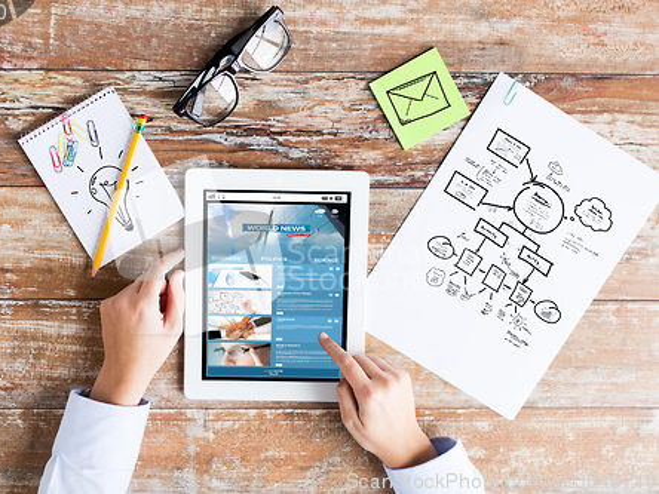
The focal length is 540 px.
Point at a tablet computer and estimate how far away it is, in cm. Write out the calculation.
Position in the image: (273, 279)
Opposite edges: (253, 398), (291, 172)
Span in the image = sqrt((291 - 253)**2 + (398 - 172)**2) = 229 px
Physical span ~ 23.5 cm
Depth = focal length * physical span / span in the image = 540 * 23.5 / 229 = 55.4 cm
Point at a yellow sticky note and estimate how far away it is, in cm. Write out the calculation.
Position in the image: (419, 98)
Opposite edges: (395, 132), (443, 63)
Span in the image = sqrt((443 - 395)**2 + (132 - 63)**2) = 84 px
Physical span ~ 8.7 cm
Depth = focal length * physical span / span in the image = 540 * 8.7 / 84 = 55.9 cm
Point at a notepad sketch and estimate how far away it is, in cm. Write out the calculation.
Position in the image: (97, 174)
Opposite edges: (60, 116), (149, 238)
Span in the image = sqrt((149 - 60)**2 + (238 - 116)**2) = 151 px
Physical span ~ 15.4 cm
Depth = focal length * physical span / span in the image = 540 * 15.4 / 151 = 55.1 cm
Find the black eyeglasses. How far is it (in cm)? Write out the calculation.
Position in the image: (229, 63)
Opposite edges: (187, 116), (282, 12)
Span in the image = sqrt((282 - 187)**2 + (116 - 12)**2) = 141 px
Physical span ~ 14.2 cm
Depth = focal length * physical span / span in the image = 540 * 14.2 / 141 = 54.4 cm
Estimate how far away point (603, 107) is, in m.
0.562
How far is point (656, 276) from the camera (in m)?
0.574
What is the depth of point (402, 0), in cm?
55.3
